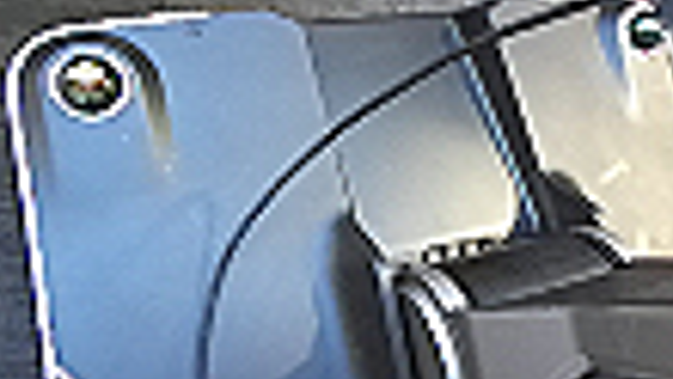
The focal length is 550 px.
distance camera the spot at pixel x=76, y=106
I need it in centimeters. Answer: ~40.0 centimeters.
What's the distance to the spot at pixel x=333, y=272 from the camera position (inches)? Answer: ~16.2 inches.
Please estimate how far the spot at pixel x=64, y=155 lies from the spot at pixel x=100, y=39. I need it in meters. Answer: ~0.092 meters.
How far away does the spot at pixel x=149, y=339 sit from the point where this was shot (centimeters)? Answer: ~37.2 centimeters.
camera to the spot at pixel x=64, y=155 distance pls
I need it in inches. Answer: ~15.4 inches.
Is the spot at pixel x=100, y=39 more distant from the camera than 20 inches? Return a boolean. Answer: False
